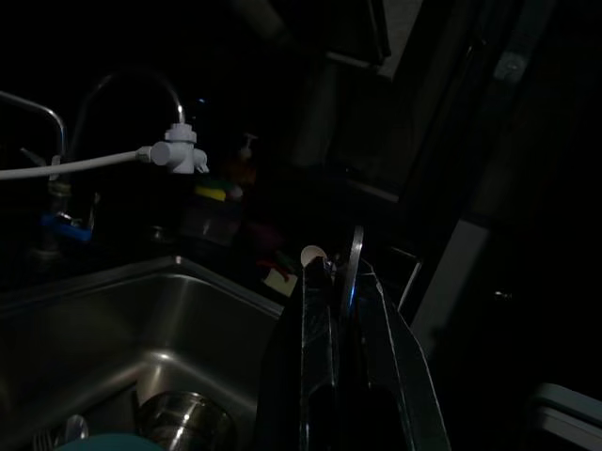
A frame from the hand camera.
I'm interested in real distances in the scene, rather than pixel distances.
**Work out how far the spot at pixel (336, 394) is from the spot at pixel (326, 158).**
Approximately 0.971 m.

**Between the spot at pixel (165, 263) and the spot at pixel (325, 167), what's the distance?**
Roughly 0.495 m in a straight line.

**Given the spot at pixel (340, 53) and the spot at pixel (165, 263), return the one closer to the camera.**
Pretty sure it's the spot at pixel (165, 263).

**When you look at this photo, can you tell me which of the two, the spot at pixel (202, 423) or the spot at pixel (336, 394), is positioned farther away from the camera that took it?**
The spot at pixel (202, 423) is the more distant one.

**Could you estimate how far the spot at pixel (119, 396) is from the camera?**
I'd estimate 0.618 m.

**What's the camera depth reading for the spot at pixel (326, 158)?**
1.010 m, roughly.

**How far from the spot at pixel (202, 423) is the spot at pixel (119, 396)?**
Roughly 0.154 m in a straight line.

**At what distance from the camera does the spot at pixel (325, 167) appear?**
Roughly 1.010 m.

